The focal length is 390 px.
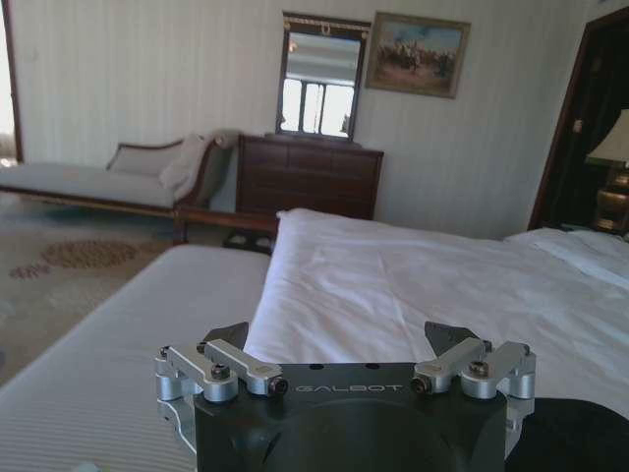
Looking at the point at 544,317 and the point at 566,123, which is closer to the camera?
the point at 544,317

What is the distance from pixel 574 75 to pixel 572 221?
1.229 meters

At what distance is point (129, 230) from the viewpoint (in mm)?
3139

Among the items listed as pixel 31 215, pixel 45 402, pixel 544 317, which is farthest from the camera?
pixel 31 215

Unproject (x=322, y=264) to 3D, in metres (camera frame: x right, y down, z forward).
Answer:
(0.022, 0.068, 1.142)

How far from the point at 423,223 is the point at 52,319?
299.2 cm

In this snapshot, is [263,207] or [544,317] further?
[263,207]

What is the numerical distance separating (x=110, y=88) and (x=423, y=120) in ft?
9.095

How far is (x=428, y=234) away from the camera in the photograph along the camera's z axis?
1624mm

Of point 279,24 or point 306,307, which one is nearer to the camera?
point 306,307

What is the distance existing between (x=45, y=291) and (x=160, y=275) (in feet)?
3.706

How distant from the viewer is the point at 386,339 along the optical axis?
747 millimetres

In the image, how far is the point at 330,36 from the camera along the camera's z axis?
3206mm

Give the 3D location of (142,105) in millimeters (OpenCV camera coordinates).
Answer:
(-1533, -1202, 3427)

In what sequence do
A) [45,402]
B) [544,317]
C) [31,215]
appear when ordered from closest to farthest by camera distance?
[45,402]
[544,317]
[31,215]

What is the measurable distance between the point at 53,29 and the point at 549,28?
4.172 m

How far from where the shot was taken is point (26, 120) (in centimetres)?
346.9

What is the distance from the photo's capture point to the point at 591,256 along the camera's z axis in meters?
1.467

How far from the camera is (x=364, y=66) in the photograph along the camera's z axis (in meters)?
3.304

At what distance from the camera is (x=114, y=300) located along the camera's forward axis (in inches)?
44.67

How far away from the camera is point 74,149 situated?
3.540m

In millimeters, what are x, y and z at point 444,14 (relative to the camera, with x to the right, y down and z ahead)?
(1072, -1880, 3191)

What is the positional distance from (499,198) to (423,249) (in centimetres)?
265.0
